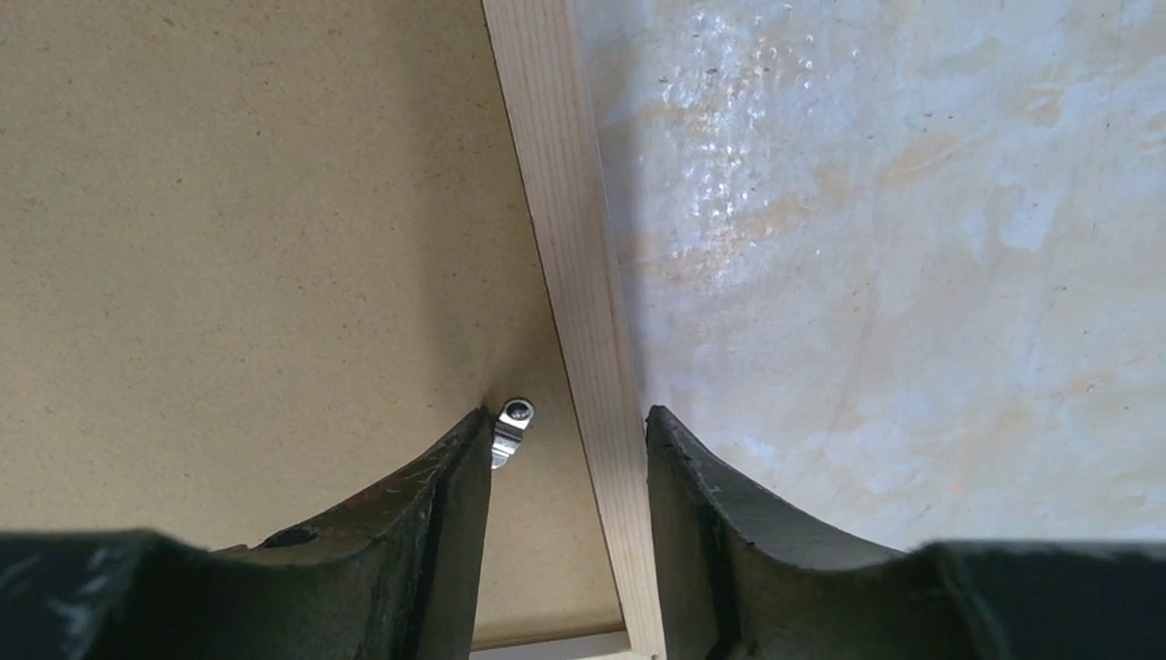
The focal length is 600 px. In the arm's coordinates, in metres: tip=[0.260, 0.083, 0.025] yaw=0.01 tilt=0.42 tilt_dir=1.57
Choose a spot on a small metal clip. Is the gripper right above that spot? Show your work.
Small metal clip: at (516, 415)
Going straight down, the gripper lands at: (568, 392)
Gap right in the image ≈ -0.014 m
Gap up in the image ≈ -0.009 m
Image right, in the arm's axes = (cos(yaw), sin(yaw)) = (cos(0.01), sin(0.01)) = (1.000, 0.010)
Image up, in the arm's axes = (-sin(yaw), cos(yaw)) = (-0.010, 1.000)
Move = gap right * image right + gap up * image up = -0.014 * (1.000, 0.010) + (-0.009) * (-0.010, 1.000) = (-0.014, -0.009) m
New position = tip + move = (0.260, 0.083) + (-0.014, -0.009) = (0.246, 0.074) m
Length of the move = sqrt((-0.014)^2 + (-0.009)^2) = 0.017 m
Lined up (within 0.02 m)? 0.017 < 0.02, so yes
